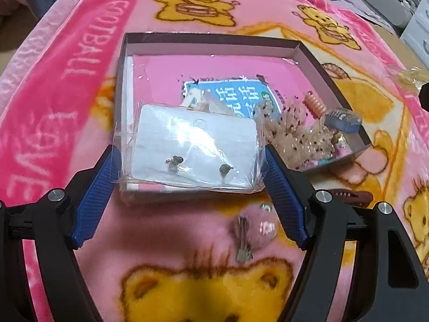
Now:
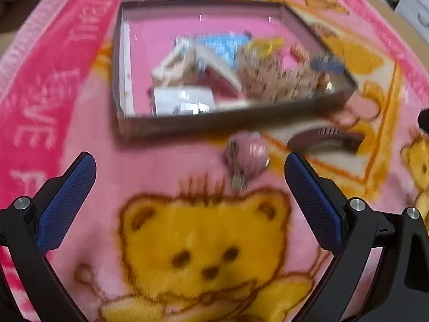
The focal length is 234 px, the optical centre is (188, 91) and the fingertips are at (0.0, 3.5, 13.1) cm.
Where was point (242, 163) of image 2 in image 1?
[250, 239]
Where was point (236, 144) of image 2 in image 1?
[246, 221]
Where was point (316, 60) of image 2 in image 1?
[332, 116]
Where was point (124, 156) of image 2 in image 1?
[126, 223]
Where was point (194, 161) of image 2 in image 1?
[200, 232]
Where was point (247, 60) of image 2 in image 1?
[263, 117]
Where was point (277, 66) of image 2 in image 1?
[294, 128]
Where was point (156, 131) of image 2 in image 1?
[161, 199]
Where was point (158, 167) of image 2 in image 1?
[162, 238]
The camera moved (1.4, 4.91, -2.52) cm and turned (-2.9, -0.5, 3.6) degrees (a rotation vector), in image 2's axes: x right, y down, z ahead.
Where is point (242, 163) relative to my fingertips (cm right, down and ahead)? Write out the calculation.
Match in image 1: (250, 239)
Lens distortion: too large to triangulate
Estimated depth ≈ 19.2 cm
Right of the camera ≈ 4.7 cm
Down from the camera ≈ 6.2 cm
Offset = (right, down, depth) - fingertips = (4.7, 6.2, 19.2) - (0.0, 3.5, 13.1) = (4.7, 2.7, 6.1) cm
Is that point where the fingertips would close? no
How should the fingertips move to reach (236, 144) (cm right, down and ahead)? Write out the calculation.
Match in image 1: (246, 221)
Lens distortion: too large to triangulate
Estimated depth ≈ 19.9 cm
Right of the camera ≈ 4.2 cm
Down from the camera ≈ 4.7 cm
Offset = (right, down, depth) - fingertips = (4.2, 4.7, 19.9) - (0.0, 3.5, 13.1) = (4.2, 1.2, 6.8) cm
Is that point where the fingertips would close? no
